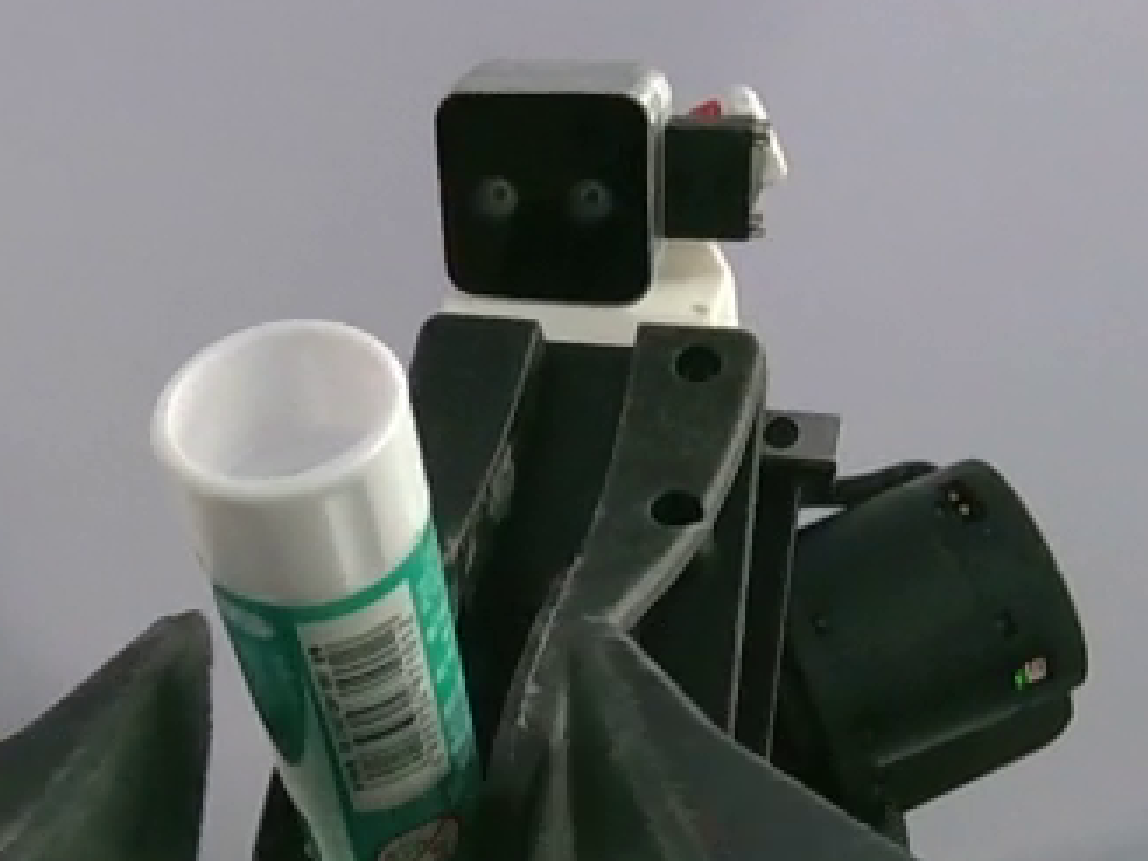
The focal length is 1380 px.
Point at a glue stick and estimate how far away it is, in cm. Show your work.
Location: (285, 439)
Endpoints: (246, 674), (445, 597)
Span in pixels = √((445 − 246)² + (674 − 597)²) = 213 px
Physical span ≈ 1.8 cm
Distance = focal length × physical span ÷ span in pixels = 1380 × 1.8 ÷ 213 = 11.7 cm
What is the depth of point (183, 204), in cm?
67.3
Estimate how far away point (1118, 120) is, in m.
0.65
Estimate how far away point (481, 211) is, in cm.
26.5
